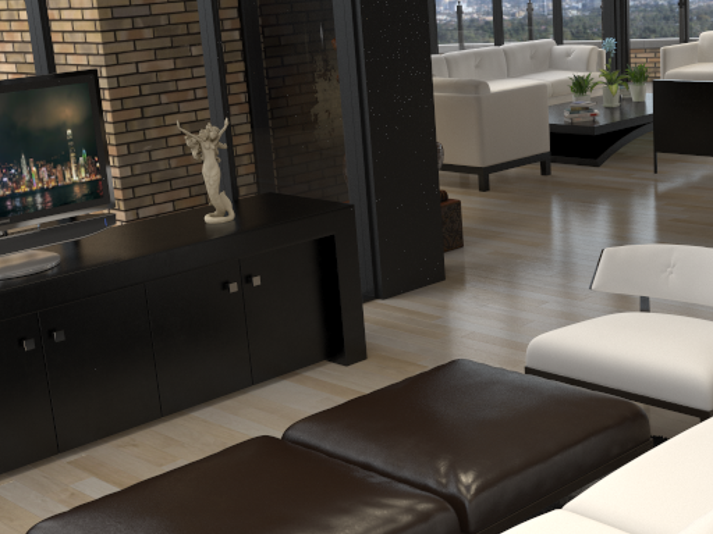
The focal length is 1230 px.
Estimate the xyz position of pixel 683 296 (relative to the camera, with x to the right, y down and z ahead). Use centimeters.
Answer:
(125, 11, 462)

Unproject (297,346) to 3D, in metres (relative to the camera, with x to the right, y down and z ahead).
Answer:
(-0.26, 0.36, 5.57)

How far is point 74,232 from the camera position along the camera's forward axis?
502cm

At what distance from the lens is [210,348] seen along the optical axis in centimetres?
526

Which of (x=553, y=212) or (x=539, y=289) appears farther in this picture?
(x=553, y=212)

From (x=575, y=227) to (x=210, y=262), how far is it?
362 centimetres

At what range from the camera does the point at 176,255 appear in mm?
4980

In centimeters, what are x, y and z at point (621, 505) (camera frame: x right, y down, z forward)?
(64, 57, 290)

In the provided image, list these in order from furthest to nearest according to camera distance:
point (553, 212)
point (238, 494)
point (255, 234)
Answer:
point (553, 212) > point (255, 234) > point (238, 494)

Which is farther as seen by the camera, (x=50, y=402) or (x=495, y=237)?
(x=495, y=237)

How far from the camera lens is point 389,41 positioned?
21.3 feet

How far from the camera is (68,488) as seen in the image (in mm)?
4590

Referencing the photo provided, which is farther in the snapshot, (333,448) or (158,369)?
(158,369)

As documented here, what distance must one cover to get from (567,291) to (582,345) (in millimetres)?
2294

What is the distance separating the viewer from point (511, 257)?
7405 millimetres

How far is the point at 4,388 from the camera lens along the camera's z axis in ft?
15.3

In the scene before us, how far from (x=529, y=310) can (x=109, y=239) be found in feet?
7.29

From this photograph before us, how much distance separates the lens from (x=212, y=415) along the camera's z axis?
17.1 feet

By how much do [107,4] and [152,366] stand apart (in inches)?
64.5

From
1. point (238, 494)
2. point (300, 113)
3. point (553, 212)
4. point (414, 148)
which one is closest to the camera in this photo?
point (238, 494)

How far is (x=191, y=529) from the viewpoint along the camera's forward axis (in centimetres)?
306

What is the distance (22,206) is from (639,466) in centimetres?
277

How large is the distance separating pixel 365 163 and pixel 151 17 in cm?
144
